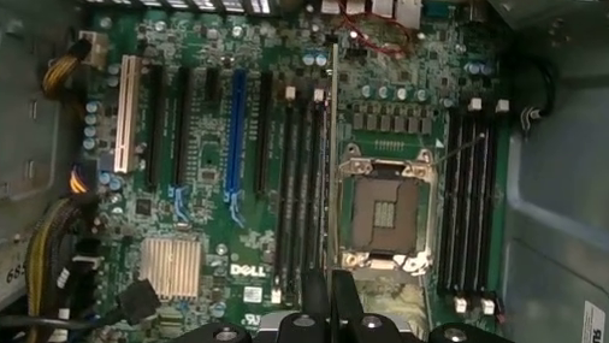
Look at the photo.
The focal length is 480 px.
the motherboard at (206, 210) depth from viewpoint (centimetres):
36.0
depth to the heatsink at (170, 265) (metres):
0.352
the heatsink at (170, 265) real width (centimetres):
4.3
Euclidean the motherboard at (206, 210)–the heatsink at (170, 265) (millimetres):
48
